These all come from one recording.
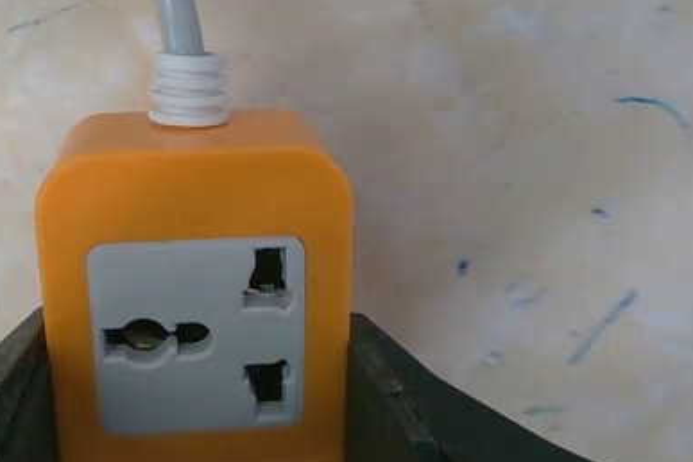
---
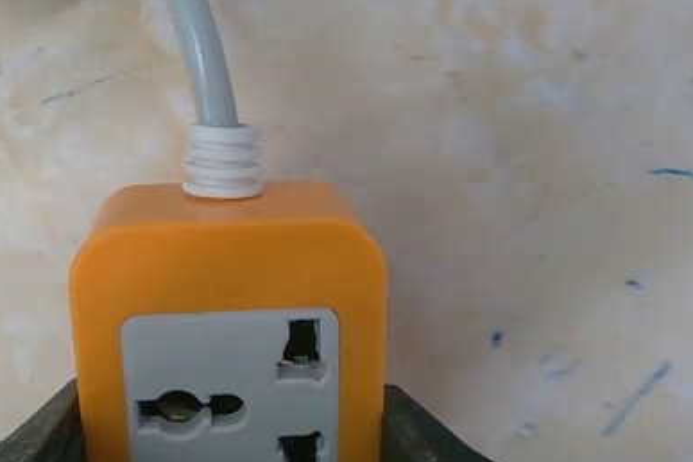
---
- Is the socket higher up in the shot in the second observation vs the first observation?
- No.
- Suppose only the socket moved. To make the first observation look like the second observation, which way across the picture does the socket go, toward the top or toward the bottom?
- Toward the bottom.
